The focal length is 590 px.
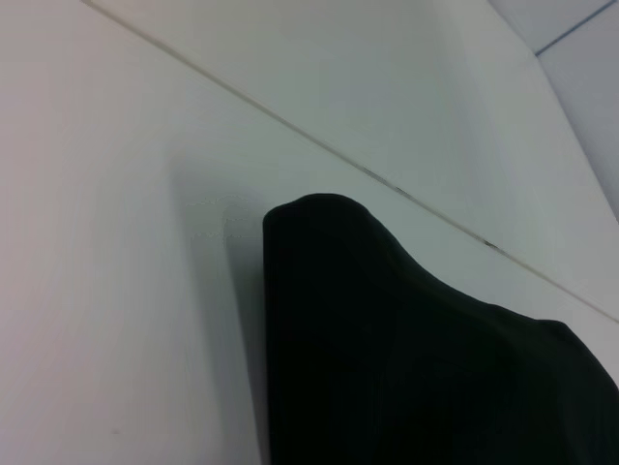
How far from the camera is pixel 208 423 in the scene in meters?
0.184

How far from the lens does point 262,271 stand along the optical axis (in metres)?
0.236

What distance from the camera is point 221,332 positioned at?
0.673ft

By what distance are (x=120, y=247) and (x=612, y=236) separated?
27.46 inches

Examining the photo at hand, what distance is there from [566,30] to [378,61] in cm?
64.2

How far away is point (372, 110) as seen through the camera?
39.6 cm

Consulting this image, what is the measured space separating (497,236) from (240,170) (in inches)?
10.29

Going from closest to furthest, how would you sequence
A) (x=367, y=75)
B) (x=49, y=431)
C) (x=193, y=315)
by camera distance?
(x=49, y=431) < (x=193, y=315) < (x=367, y=75)

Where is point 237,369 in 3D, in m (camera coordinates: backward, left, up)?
(-0.202, 0.022, -0.046)

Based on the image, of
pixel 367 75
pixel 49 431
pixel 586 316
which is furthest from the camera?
pixel 586 316

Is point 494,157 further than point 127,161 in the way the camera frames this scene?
Yes

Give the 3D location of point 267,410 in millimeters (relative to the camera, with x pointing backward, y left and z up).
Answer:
(-204, 12, -60)

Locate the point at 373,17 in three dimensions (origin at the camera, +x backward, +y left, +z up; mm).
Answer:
(-489, -58, 179)

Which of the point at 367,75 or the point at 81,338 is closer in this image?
the point at 81,338

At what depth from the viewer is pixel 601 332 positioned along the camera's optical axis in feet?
1.698

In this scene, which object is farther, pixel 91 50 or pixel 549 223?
pixel 549 223

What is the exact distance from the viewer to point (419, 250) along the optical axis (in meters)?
0.346

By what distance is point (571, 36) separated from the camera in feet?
3.093

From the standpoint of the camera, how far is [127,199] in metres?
0.204

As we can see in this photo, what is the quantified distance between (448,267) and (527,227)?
188 mm

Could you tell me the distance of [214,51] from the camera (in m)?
0.290

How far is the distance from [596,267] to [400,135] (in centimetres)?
32.5

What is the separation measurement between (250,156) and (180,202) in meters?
0.057
